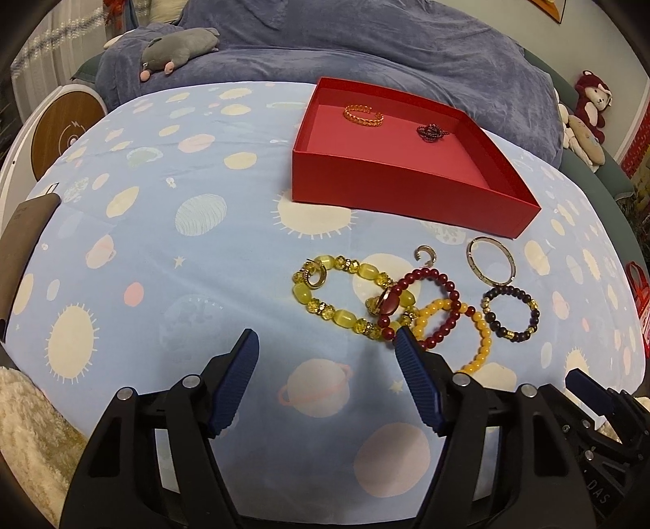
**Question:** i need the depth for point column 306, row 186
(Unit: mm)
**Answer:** Its depth is about 188mm.

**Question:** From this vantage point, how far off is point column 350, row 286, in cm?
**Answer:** I'd estimate 16.7cm.

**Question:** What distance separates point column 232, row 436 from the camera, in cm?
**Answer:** 10.6cm from the camera.

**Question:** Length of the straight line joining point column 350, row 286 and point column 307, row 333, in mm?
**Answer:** ~44mm

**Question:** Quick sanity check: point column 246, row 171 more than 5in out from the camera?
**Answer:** yes

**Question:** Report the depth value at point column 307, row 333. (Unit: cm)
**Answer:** Somewhere near 14.5cm.

